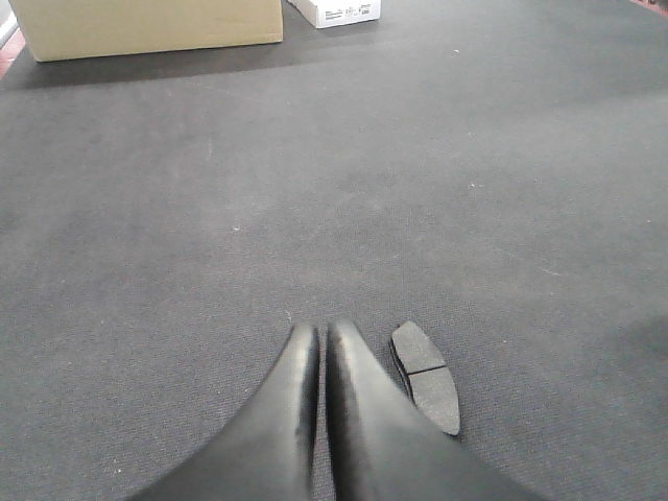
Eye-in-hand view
how far past point (505, 303) is point (89, 163), depth-wise
a. 21.0 cm
b. 30.2 cm
Answer: a.
how far past point (143, 359) is point (403, 72), depth-wise
a. 65.2 cm
b. 43.2 cm
Answer: b.
How far is point (181, 74) from where the picture was taken?
a. 268.7 cm
b. 88.2 cm
c. 154.0 cm
d. 50.6 cm
Answer: b.
What depth would a depth sensor at the camera report for point (659, 194)?
a. 36.9 cm
b. 57.6 cm
Answer: b.
How far is point (482, 364) from where the picture was taken?
a. 62.6 cm
b. 41.2 cm
Answer: b.
